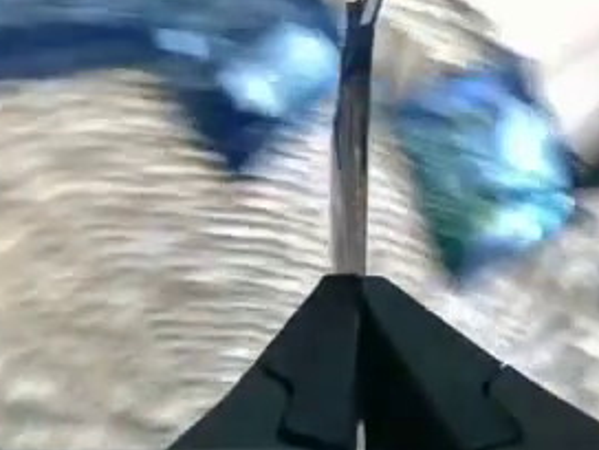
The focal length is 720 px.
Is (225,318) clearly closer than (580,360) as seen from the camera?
Yes

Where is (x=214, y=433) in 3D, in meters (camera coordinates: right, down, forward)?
(-0.007, 0.018, 0.062)

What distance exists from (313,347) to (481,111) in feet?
0.629

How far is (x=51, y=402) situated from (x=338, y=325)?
99 millimetres

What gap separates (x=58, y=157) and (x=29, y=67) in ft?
0.071

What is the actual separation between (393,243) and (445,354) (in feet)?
0.478

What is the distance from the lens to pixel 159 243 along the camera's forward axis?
0.179m

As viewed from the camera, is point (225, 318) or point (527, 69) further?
point (527, 69)

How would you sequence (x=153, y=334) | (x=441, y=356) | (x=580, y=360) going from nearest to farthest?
(x=441, y=356) → (x=153, y=334) → (x=580, y=360)

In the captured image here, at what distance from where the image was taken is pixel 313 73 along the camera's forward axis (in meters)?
0.208

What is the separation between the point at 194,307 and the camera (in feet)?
0.600

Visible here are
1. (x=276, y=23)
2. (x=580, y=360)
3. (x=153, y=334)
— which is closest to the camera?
(x=153, y=334)

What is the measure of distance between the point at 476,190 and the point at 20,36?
155mm

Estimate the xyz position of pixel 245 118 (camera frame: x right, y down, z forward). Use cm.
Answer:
(-1.5, -2.9, 19.4)

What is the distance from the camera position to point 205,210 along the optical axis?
18.7 centimetres

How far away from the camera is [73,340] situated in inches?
6.49

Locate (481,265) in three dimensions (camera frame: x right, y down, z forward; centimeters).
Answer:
(6.2, 1.4, 24.8)

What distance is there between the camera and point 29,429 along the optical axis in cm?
15.7

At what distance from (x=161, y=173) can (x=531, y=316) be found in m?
0.151

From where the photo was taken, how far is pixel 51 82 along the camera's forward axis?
0.545 feet

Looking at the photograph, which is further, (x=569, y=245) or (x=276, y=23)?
(x=569, y=245)

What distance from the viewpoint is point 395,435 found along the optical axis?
0.081m

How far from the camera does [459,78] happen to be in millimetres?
247
